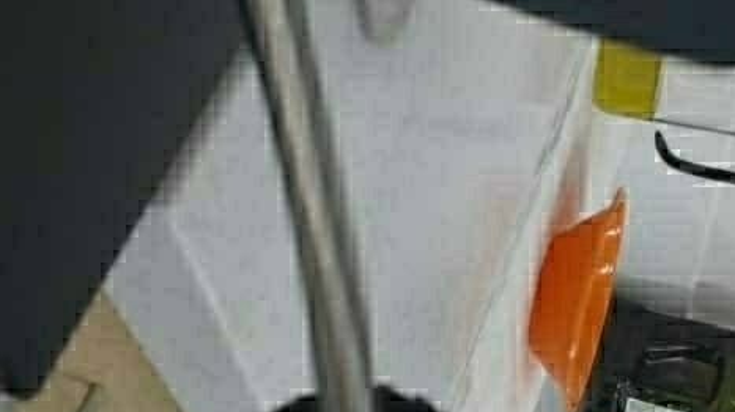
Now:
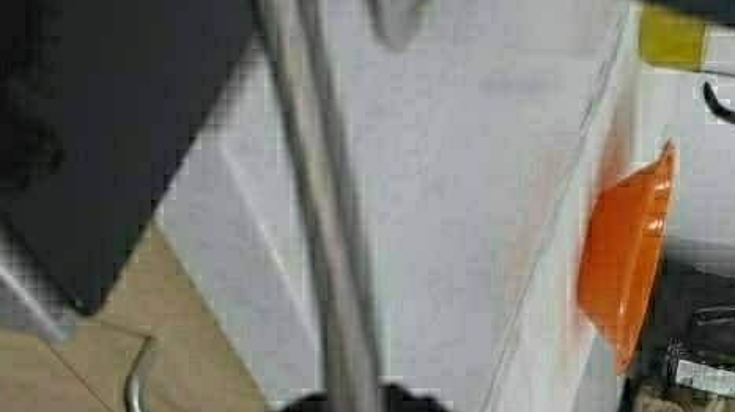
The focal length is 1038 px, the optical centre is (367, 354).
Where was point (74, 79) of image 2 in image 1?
[17, 166]
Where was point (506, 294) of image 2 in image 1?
[457, 344]
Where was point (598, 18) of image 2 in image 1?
[553, 68]
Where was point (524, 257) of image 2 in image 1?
[476, 305]
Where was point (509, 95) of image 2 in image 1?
[463, 150]
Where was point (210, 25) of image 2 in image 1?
[160, 104]
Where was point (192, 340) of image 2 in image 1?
[139, 389]
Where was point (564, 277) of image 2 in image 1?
[515, 322]
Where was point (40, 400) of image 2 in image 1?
out of view
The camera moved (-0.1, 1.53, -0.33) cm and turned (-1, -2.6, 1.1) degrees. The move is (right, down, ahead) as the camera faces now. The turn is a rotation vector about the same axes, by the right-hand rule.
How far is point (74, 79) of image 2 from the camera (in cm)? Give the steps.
Same point in image 1: (17, 166)
Lens distortion: small
Corrected for the turn = (17, 166) rotated by (1, 2.6, -1.1) degrees = (64, 156)
Disparity in y = 156 − 79 = 77 px
Pixels from centre = 156 − 354 = -198 px
Depth = (focal length × move down − pixels from centre × move ahead) / disparity = (1038 × 1.53 − (-198) × (-0.33)) / 77 = (1588.14 − 65.34) / 77 = 1522.8 / 77 = 19.8 cm
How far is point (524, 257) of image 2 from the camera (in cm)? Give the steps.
Same point in image 1: (476, 305)
Lens distortion: small
Corrected for the turn = (476, 305) rotated by (1, 2.6, -1.1) degrees = (523, 284)
Disparity in y = 284 − 257 = 27 px
Pixels from centre = 284 − 354 = -70 px
Depth = (focal length × move down − pixels from centre × move ahead) / disparity = (1038 × 1.53 − (-70) × (-0.33)) / 27 = (1588.14 − 23.1) / 27 = 1565.04 / 27 = 58.0 cm
